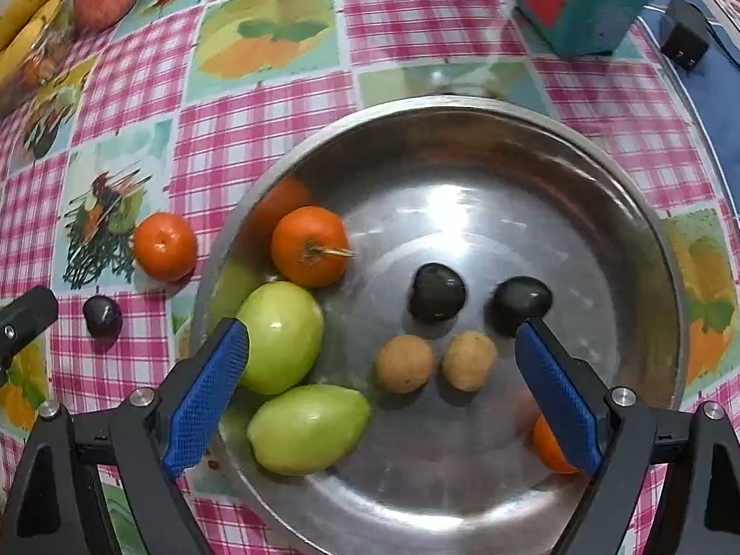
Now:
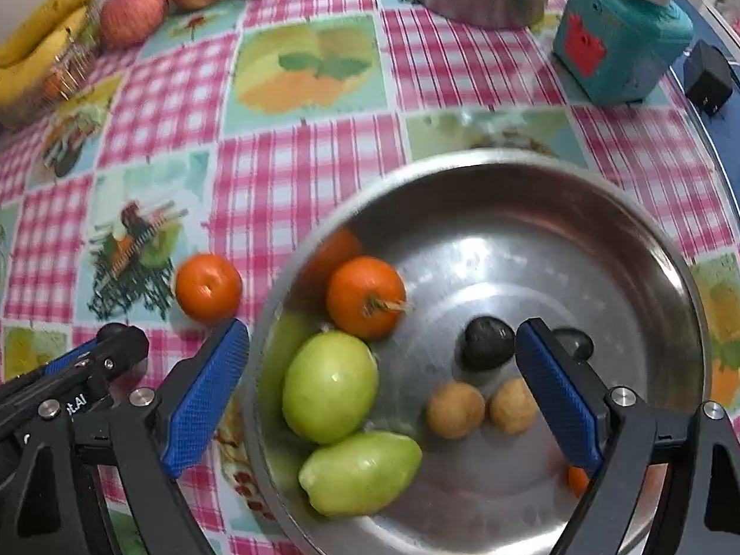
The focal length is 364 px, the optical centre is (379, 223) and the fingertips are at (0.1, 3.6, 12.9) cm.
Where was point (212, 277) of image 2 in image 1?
[166, 233]
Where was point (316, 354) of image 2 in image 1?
[259, 303]
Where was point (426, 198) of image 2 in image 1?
[374, 147]
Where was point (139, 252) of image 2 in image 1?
[108, 220]
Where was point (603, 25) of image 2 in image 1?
out of view
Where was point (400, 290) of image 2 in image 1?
[342, 237]
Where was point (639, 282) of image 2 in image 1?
[607, 234]
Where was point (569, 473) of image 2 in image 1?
[534, 433]
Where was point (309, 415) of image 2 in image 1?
[252, 366]
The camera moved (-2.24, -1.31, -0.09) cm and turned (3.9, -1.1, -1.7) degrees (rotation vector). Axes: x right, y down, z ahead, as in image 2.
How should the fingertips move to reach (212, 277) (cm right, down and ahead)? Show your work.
Match in image 1: (166, 233)
Lens distortion: too large to triangulate
Depth ~ 16.1 cm
Right of the camera ~ -8.1 cm
Down from the camera ~ 2.6 cm
Offset = (right, down, depth) - fingertips = (-8.1, 2.6, 16.1) - (0.1, 3.6, 12.9) = (-8.2, -1.0, 3.2) cm
Between the fingers? no
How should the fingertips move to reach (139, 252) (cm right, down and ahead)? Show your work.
Match in image 1: (108, 220)
Lens distortion: too large to triangulate
Depth ~ 19.9 cm
Right of the camera ~ -15.6 cm
Down from the camera ~ 1.9 cm
Offset = (right, down, depth) - fingertips = (-15.6, 1.9, 19.9) - (0.1, 3.6, 12.9) = (-15.7, -1.7, 7.0) cm
Between the fingers? no
